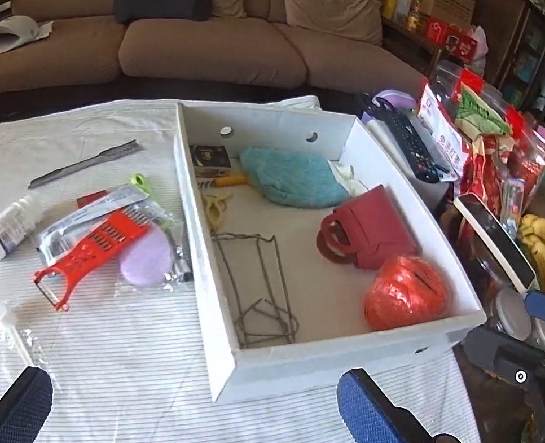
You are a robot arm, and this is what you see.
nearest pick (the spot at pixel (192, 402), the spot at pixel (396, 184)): the spot at pixel (192, 402)
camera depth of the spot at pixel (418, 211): 46.3 cm
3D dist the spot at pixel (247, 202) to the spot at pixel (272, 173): 6.3 cm
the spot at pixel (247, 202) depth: 51.1 cm
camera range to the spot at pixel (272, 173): 53.3 cm
